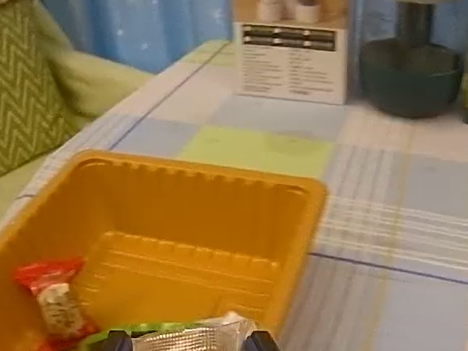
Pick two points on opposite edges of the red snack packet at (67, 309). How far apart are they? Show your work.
Physical size ≈ 6.1 cm
Endpoints: (43, 261), (82, 338)
Size in the image = sqrt((82 - 43)^2 + (338 - 261)^2) = 86 px
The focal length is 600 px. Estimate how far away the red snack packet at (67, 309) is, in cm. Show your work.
Distance from the camera = focal length * physical size / size in the image = 600 * 6.1 / 86 = 42.6 cm
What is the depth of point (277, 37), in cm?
65.7
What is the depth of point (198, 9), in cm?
119.7
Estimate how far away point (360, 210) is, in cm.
50.6
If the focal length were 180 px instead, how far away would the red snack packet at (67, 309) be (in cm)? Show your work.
Distance from the camera = focal length * physical size / size in the image = 180 * 6.1 / 86 = 12.8 cm
